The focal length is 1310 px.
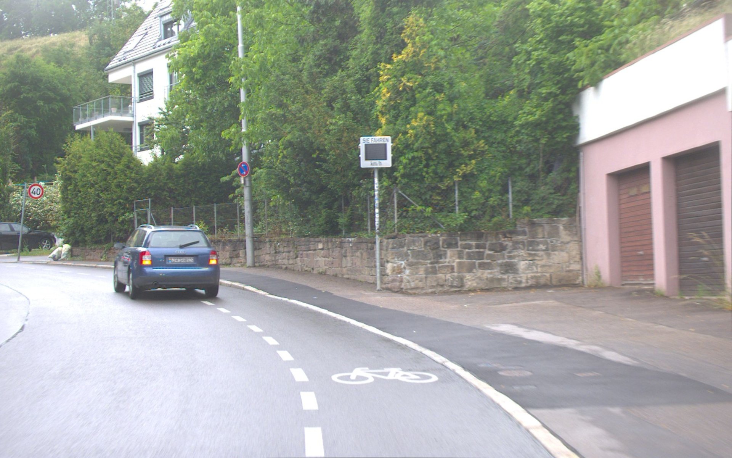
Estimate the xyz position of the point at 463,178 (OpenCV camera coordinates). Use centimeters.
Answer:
(208, -95, 2715)

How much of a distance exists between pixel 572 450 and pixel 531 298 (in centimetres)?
1454

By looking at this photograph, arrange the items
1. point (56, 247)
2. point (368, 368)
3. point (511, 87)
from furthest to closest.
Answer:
point (56, 247) → point (511, 87) → point (368, 368)

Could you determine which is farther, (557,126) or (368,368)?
(557,126)

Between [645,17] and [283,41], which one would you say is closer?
[645,17]

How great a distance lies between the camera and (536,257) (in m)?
26.4

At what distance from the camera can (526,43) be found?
28.5m

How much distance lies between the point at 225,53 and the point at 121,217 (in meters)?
7.19

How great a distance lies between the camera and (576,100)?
84.4 feet

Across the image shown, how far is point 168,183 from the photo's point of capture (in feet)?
152

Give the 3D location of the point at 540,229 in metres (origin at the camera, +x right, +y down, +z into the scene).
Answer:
(3.58, 0.12, 26.43)

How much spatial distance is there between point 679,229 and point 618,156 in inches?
126

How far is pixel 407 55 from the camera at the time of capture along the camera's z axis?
2729cm

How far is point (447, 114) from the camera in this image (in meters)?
26.7

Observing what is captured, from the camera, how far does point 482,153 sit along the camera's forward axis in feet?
89.2

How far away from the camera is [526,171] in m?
27.5

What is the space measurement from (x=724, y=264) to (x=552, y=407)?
9257mm

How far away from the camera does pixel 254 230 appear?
43.7 meters

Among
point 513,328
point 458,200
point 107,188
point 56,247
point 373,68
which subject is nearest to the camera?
point 513,328

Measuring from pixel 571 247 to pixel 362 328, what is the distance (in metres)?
8.72

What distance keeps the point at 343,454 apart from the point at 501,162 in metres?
19.2

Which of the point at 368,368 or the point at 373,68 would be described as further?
the point at 373,68

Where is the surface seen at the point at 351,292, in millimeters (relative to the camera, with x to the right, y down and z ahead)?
(-245, 1370, 26469)
